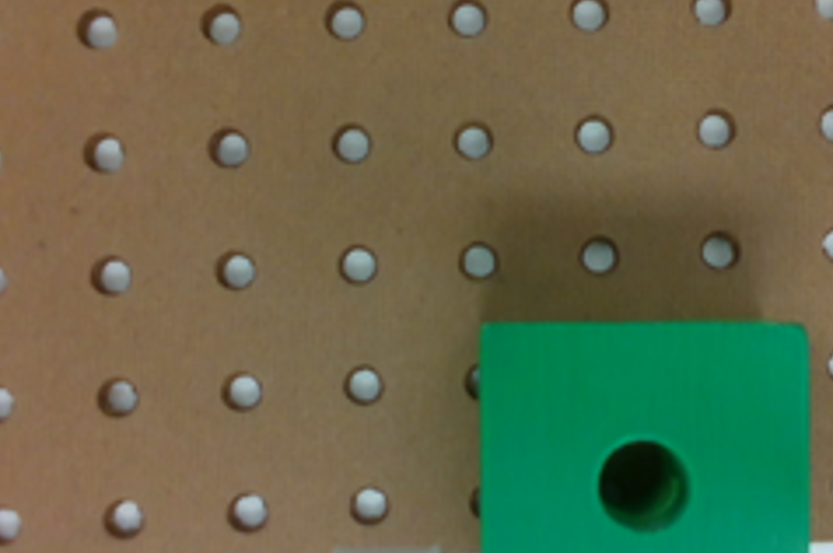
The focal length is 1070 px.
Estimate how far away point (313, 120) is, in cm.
21.6
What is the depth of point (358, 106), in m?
0.216
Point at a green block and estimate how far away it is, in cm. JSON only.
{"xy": [670, 470], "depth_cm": 20.3}
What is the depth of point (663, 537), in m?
0.189
